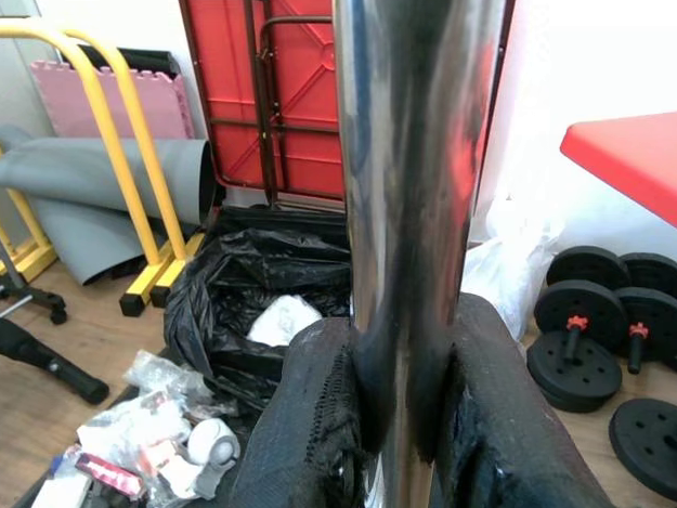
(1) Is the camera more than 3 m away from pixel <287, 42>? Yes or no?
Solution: No.
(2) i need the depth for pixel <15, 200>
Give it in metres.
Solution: 1.365 m.
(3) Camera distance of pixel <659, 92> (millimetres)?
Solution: 1026 mm.
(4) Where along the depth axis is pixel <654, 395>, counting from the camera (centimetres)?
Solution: 102.5 cm.
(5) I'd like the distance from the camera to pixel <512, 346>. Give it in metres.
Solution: 0.080 m.
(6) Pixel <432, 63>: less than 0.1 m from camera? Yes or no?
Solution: Yes.
